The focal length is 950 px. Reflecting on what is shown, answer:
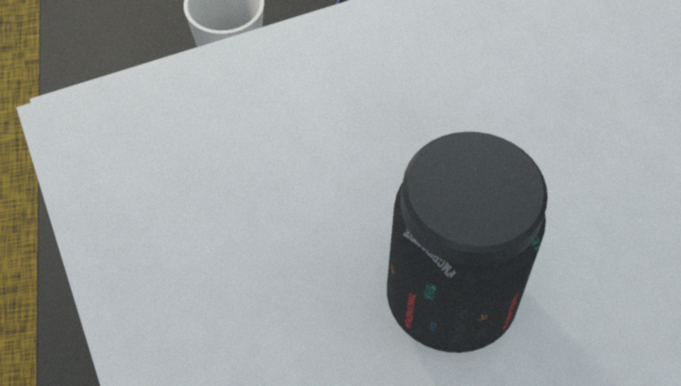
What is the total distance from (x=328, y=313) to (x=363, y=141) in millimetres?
105

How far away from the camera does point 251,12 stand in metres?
0.854

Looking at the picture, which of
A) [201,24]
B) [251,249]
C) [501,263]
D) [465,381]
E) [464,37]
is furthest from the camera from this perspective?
[201,24]

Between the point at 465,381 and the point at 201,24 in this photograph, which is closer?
the point at 465,381

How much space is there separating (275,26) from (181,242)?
15.3cm

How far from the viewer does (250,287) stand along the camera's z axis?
0.469 meters

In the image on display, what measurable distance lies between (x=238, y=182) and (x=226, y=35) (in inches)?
12.97

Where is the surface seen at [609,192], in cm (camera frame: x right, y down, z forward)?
(14.1, 0.0, 50.0)

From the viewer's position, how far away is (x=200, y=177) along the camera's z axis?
1.654 feet

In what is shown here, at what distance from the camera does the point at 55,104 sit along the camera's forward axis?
531 millimetres

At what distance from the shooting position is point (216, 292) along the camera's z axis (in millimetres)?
467

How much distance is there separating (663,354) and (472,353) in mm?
90

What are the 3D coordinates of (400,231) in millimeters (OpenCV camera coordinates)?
(25, 16, 395)

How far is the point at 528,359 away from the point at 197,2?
1.667 ft

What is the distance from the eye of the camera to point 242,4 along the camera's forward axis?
0.855m

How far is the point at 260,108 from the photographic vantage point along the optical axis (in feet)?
1.737

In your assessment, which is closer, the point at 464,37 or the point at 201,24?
the point at 464,37

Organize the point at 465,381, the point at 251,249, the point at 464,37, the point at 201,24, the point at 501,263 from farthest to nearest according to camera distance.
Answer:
the point at 201,24
the point at 464,37
the point at 251,249
the point at 465,381
the point at 501,263

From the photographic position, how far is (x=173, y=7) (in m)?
0.938

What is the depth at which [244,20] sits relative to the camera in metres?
0.869

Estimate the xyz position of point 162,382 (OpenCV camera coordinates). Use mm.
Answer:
(-82, 88, 442)

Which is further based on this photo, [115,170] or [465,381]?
[115,170]

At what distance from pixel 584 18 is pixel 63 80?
0.515 meters
